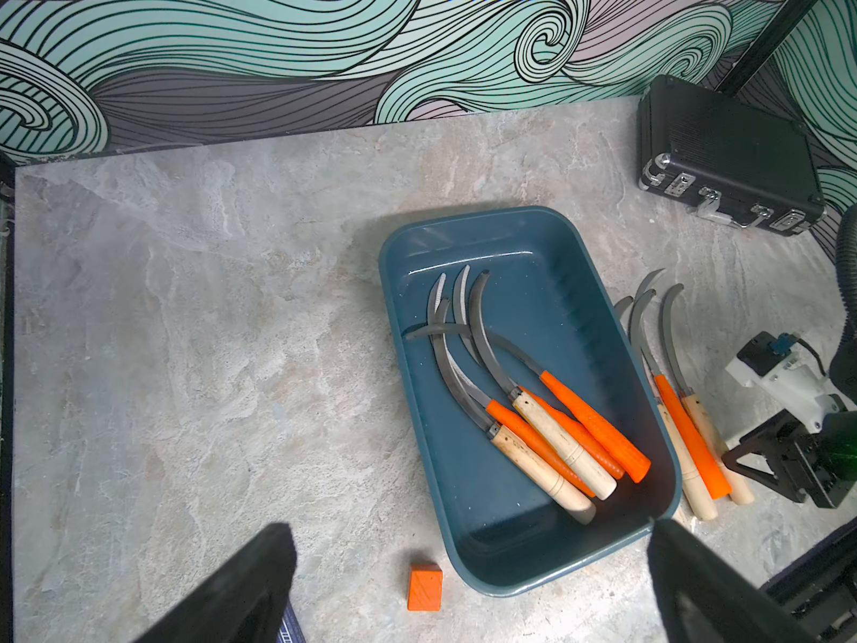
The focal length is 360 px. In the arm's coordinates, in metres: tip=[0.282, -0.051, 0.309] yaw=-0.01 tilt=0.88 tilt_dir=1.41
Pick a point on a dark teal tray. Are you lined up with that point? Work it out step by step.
Dark teal tray: pixel (547, 267)
Where the gripper would land if lowered straight down: (418, 499)
Error right in the picture ≈ 0.157 m
Error up in the picture ≈ 0.268 m
Picture right, in the arm's axes = (cos(yaw), sin(yaw)) = (cos(-0.01), sin(-0.01)) = (1.000, -0.010)
Picture up, in the arm's axes = (-sin(yaw), cos(yaw)) = (0.010, 1.000)
Move = error right × picture right + error up × picture up = 0.157 × (1.000, -0.010) + 0.268 × (0.010, 1.000) = (0.160, 0.266) m
Target = tip + move = (0.282, -0.051) + (0.160, 0.266) = (0.442, 0.215) m
Distance to move = √(0.160² + 0.266²) = 0.310 m
Lined up (within 0.02 m)? 0.310 ≥ 0.02, so no
